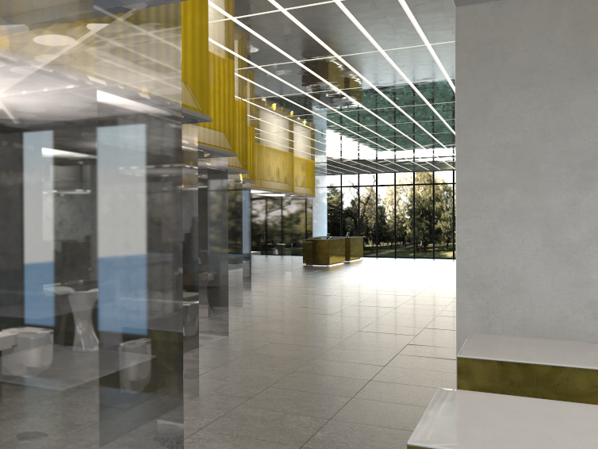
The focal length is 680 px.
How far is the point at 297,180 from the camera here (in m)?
36.4

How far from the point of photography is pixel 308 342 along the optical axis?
14237mm

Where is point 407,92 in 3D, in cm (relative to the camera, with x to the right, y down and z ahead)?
(276, -352, 1937)

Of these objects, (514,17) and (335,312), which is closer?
(514,17)

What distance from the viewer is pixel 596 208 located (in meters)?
9.64

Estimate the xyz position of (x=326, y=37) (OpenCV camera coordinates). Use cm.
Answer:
(48, -350, 1325)

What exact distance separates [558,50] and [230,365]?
6615mm

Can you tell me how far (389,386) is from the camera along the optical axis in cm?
1066

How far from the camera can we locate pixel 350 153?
36.0m

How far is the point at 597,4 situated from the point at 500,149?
2.04 meters

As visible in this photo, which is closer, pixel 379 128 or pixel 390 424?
pixel 390 424

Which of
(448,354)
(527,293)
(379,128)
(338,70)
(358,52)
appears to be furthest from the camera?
(379,128)

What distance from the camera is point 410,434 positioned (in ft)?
27.3

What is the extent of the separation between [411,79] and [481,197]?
27.2ft

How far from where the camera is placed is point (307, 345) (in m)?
13.9

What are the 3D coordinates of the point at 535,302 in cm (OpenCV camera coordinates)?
(295, 102, 983)

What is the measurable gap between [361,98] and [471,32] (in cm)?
1005

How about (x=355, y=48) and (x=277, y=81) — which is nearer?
(x=355, y=48)

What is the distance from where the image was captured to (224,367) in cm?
1139

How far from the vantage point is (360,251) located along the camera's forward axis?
156 ft

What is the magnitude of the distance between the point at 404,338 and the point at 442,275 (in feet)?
61.8

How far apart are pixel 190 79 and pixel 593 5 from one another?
16.6ft

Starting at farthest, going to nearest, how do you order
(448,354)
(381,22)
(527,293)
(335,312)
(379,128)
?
(379,128) > (335,312) > (448,354) > (381,22) > (527,293)
